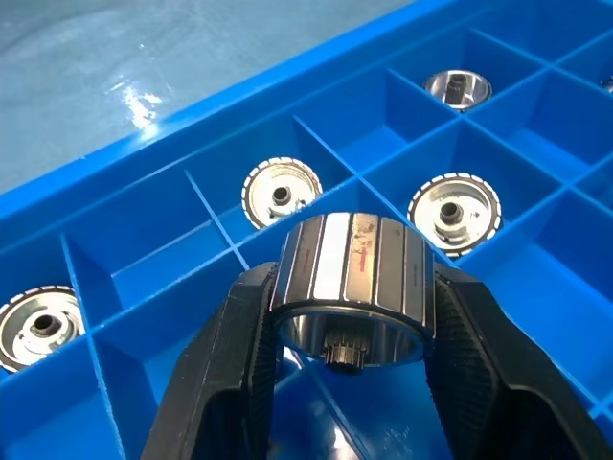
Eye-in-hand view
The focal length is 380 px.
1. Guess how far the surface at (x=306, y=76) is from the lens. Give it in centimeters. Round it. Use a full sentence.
Measured from the camera, the surface at (x=306, y=76) is 17 cm away.
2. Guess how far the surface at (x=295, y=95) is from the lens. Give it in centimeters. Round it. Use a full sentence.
In this image, the depth of the surface at (x=295, y=95) is roughly 17 cm.
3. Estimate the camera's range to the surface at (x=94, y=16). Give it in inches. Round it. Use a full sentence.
From the viewpoint of this photo, the surface at (x=94, y=16) is 14 in away.
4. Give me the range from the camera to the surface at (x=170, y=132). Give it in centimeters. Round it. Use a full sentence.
The camera is separated from the surface at (x=170, y=132) by 15 cm.
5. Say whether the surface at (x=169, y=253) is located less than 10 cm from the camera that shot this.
No
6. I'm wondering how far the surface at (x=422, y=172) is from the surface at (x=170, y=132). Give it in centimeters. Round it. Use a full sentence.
The direct distance between the surface at (x=170, y=132) and the surface at (x=422, y=172) works out to 11 cm.
